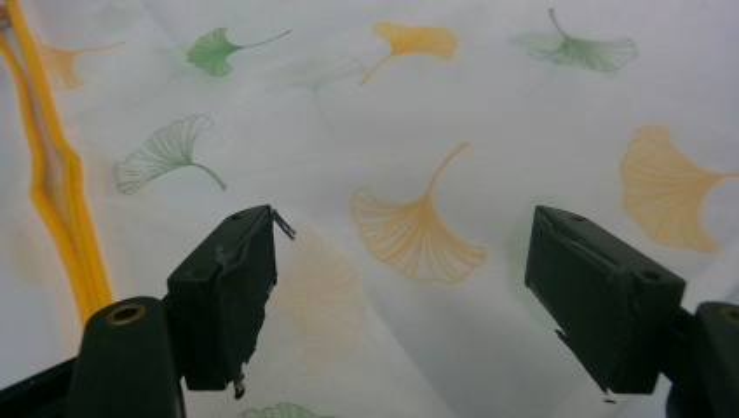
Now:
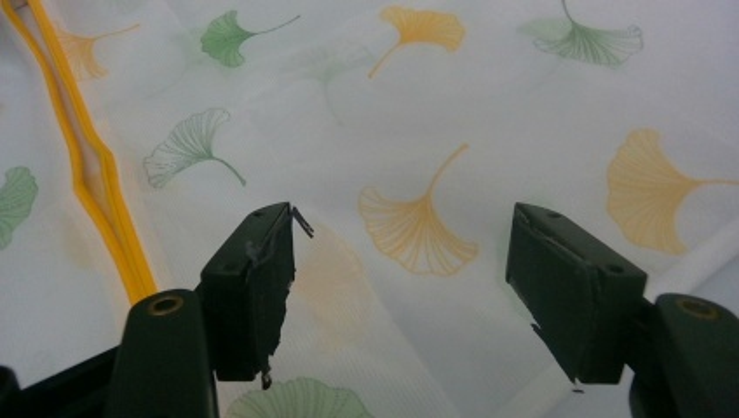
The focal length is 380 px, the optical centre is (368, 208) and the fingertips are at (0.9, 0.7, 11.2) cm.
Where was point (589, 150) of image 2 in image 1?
[597, 148]
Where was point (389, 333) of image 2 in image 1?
[387, 349]
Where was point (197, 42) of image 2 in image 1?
[184, 55]
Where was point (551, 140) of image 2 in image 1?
[555, 140]
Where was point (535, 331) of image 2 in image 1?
[561, 338]
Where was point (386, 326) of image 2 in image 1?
[383, 341]
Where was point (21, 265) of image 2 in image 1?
out of view
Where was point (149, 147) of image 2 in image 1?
[122, 154]
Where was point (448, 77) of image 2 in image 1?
[443, 83]
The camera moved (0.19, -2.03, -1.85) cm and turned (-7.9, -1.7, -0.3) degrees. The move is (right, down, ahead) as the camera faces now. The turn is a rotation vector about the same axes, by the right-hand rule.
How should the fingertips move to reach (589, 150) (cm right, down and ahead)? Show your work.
Same point in image 1: (597, 148)
Lens distortion: small
Corrected for the turn = (597, 148) rotated by (7.9, 1.7, 0.3) degrees = (621, 92)
Shift in y = 92 − 150 = -58 px
Pixels from centre = 92 − 208 = -116 px
Depth = (focal length × move down − pixels from centre × move ahead) / shift = (380 × (-2.03) − (-116) × (-1.85)) / (-58) = (-771.4 − 214.6) / (-58) = -986 / (-58) = 17.0 cm
Right of the camera = (x − centre x) × depth / focal length = (589 − 368) × 17.0 / 380 = 9.9 cm
Down from the camera = (y − centre y) × depth / focal length = (150 − 208) × 17.0 / 380 = -2.6 cm
From the fingertips = (right, down, depth) − fingertips = (9.9, -2.6, 17.0) − (0.9, 0.7, 11.2) = (9.0, -3.3, 5.8) cm
Is that point where the fingertips would close? no
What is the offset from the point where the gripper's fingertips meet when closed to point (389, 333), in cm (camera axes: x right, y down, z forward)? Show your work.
Same point in image 1: (387, 349)
Lens distortion: small
Corrected for the turn = (387, 349) rotated by (7.9, 1.7, 0.3) degrees = (397, 292)
Shift in y = 292 − 333 = -41 px
Pixels from centre = 292 − 208 = 84 px
Depth = (focal length × move down − pixels from centre × move ahead) / shift = (380 × (-2.03) − 84 × (-1.85)) / (-41) = (-771.4 − (-155.4)) / (-41) = -616 / (-41) = 15.0 cm
Right of the camera = (x − centre x) × depth / focal length = (389 − 368) × 15.0 / 380 = 0.8 cm
Down from the camera = (y − centre y) × depth / focal length = (333 − 208) × 15.0 / 380 = 4.9 cm
From the fingertips = (right, down, depth) − fingertips = (0.8, 4.9, 15.0) − (0.9, 0.7, 11.2) = (-0.1, 4.2, 3.8) cm
Is that point where the fingertips would close? no
